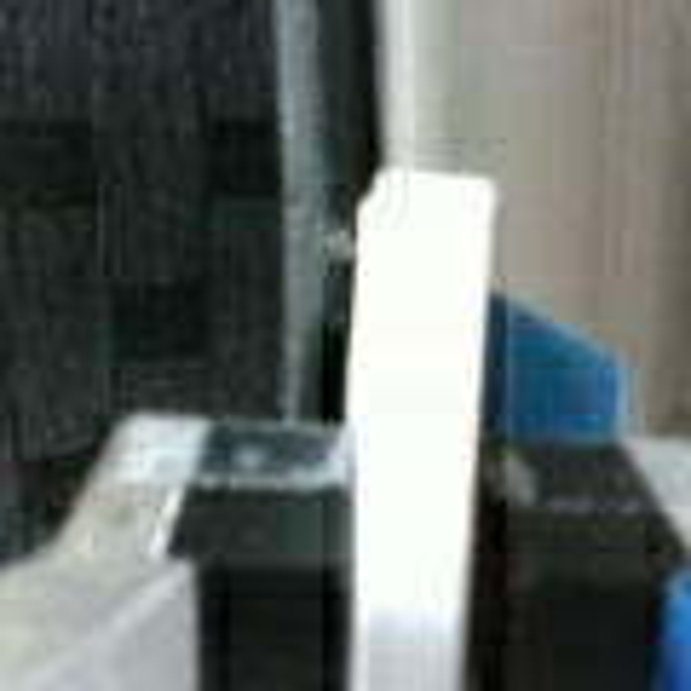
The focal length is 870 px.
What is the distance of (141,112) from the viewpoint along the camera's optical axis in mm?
299

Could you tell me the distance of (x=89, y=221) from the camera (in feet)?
0.996

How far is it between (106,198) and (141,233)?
1.6cm

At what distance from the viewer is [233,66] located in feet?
1.004

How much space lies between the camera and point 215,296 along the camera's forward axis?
33.0 cm

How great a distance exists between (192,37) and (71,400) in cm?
13.5

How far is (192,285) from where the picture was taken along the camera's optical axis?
325 millimetres

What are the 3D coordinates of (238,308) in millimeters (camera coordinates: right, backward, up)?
(-52, -335, 25)

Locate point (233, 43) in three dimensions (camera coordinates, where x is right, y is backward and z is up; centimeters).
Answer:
(-4.9, -30.4, 11.4)

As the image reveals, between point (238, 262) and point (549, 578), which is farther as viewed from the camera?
point (238, 262)

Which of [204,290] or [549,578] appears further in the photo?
[204,290]

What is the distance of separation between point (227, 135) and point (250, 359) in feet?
0.282

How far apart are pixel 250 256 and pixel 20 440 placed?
0.352 ft

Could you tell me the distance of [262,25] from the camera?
1.003ft

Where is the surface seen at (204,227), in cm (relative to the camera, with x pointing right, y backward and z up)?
(-6.2, -31.9, 5.3)

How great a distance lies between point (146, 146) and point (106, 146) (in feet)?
0.043

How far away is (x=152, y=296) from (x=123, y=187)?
40mm

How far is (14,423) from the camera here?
0.317 meters

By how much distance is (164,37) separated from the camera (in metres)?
0.295

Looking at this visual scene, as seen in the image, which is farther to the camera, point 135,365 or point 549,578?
point 135,365

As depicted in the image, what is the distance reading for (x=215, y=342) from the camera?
1.104ft
